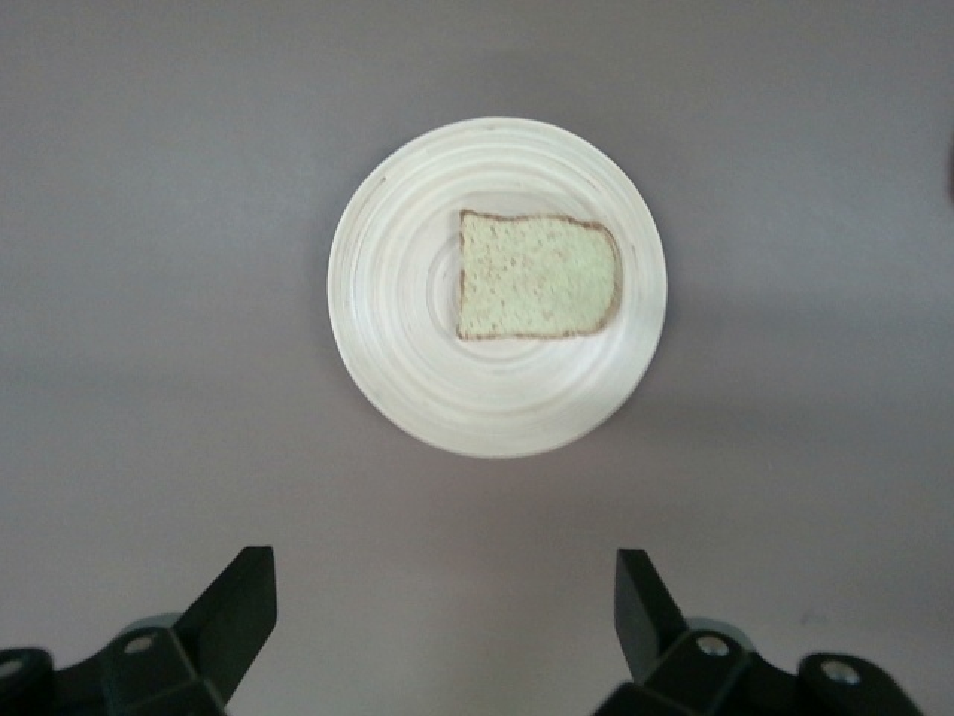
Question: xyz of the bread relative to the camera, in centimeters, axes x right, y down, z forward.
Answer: (5.3, -7.8, 51.5)

